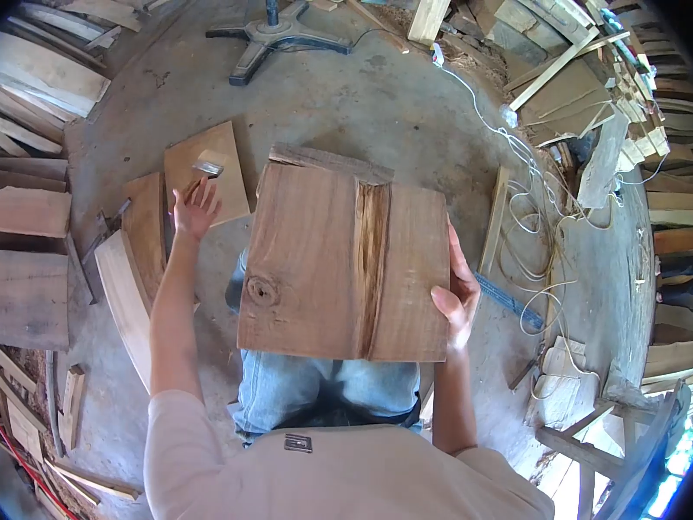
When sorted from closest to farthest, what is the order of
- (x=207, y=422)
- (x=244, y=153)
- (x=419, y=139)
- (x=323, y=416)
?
(x=207, y=422)
(x=323, y=416)
(x=244, y=153)
(x=419, y=139)

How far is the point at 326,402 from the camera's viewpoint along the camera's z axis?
39.9 centimetres

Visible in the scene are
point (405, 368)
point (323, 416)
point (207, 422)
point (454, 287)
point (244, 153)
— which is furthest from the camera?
point (244, 153)

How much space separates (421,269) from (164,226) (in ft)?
2.22

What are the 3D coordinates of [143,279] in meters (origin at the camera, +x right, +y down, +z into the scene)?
(-0.543, 0.049, 0.560)

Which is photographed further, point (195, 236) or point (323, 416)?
point (195, 236)

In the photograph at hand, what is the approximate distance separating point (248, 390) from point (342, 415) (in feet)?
0.52

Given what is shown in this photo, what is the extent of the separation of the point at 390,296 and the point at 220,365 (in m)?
0.61

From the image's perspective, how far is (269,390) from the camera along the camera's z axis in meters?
0.30

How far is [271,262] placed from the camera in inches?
8.93

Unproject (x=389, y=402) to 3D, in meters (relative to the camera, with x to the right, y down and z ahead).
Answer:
(0.066, 0.208, 0.347)

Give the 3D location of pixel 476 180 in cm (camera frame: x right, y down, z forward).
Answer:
(45.8, -28.0, 82.3)

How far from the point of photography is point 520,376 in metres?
0.77

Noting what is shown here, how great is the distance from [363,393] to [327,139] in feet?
2.25

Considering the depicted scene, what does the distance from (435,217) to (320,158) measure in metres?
0.46

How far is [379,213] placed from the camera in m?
0.26

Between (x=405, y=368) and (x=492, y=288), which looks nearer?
(x=405, y=368)

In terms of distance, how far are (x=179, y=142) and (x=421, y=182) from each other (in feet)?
2.53

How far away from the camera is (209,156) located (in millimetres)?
500

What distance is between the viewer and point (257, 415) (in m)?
0.33

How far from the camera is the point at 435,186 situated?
0.79m

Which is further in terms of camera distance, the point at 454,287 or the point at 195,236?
the point at 195,236

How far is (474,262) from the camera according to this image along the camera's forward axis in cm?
79.7
